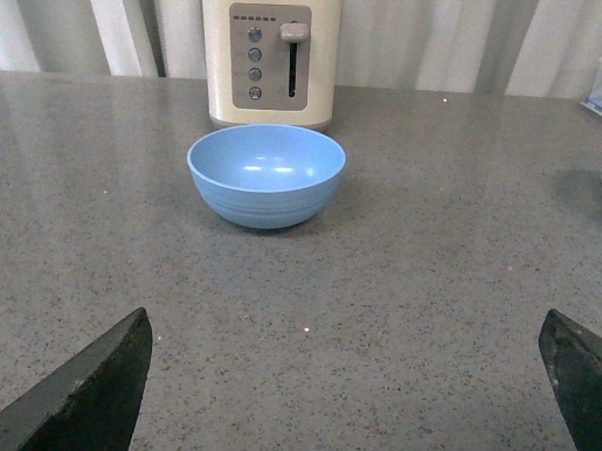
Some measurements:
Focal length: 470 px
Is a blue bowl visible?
yep

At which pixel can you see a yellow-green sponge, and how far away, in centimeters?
I can't spot any yellow-green sponge.

